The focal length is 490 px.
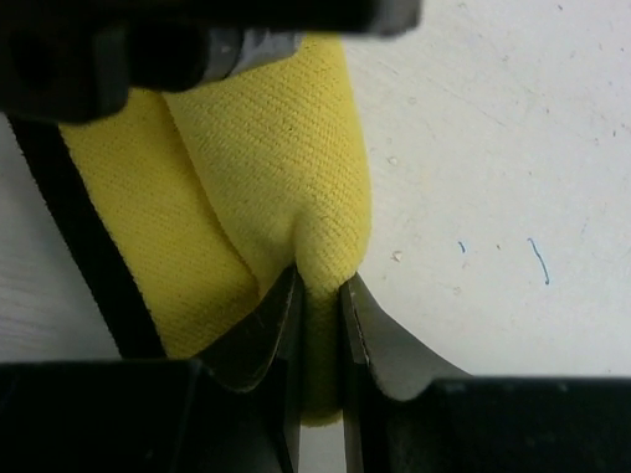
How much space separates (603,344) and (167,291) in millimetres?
208

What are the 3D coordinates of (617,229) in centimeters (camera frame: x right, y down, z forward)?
(14.9, -0.4, 23.6)

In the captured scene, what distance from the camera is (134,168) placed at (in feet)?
0.453

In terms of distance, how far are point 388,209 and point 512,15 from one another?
0.104m

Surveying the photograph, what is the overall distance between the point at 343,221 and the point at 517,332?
126 mm

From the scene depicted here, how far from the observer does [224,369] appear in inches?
3.03

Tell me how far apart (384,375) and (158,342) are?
9.7 cm

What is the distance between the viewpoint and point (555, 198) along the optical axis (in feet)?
0.714

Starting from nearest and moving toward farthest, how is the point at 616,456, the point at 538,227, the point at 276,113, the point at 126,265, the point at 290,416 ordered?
the point at 616,456, the point at 290,416, the point at 276,113, the point at 126,265, the point at 538,227

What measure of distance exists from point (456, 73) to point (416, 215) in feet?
0.197

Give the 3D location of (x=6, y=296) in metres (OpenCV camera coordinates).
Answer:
(-0.085, 0.016, 0.135)

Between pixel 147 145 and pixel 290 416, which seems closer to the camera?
pixel 290 416

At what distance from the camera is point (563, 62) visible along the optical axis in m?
0.217

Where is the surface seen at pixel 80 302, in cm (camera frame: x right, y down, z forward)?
(-6.8, 1.9, 14.3)

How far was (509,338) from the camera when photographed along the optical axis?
0.210 m

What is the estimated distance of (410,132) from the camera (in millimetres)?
185

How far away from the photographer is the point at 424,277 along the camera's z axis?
0.625 feet

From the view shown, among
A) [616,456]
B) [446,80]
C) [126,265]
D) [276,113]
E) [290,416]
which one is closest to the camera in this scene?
[616,456]

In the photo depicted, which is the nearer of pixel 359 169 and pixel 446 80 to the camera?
pixel 359 169

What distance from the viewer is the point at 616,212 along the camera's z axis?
0.235m

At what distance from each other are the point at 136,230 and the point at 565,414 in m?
0.130

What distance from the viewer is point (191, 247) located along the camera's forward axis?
145mm

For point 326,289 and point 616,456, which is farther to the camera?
point 326,289
